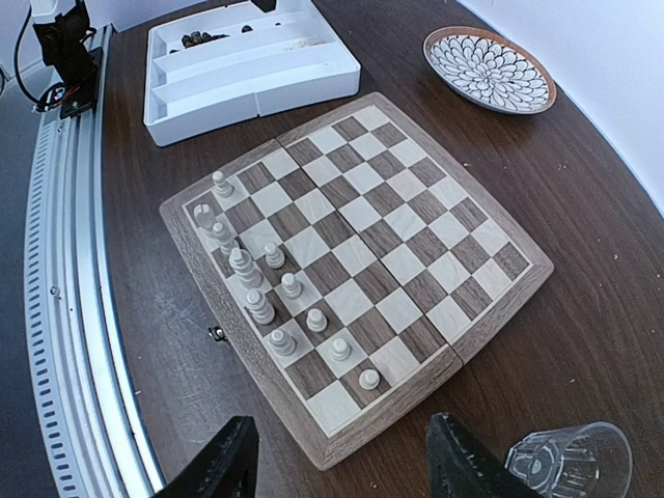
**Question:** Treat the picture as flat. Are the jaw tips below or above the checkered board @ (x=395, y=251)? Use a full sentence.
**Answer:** In the picture, the jaw tips are below the checkered board @ (x=395, y=251).

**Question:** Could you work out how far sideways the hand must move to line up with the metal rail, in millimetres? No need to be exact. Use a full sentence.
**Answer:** Laterally, the metal rail lies away from the gripper tips by 221 mm to the left.

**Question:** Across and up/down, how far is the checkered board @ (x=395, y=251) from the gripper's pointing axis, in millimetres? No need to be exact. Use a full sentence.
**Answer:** In the tool frame, pointing the fingers straight at the checkered board @ (x=395, y=251) calls for a shift of 49 mm to the right and 40 mm down.

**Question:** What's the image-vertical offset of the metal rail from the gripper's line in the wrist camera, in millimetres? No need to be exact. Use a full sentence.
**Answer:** Viewed through the wrist-mounted camera, the metal rail is displaced vertically from the gripper's boresight by 183 mm down.

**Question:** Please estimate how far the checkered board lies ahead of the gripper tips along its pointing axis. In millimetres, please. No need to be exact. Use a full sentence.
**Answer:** The forward distance from the fingertips along the gripper's pointing direction to the checkered board is 216 mm.

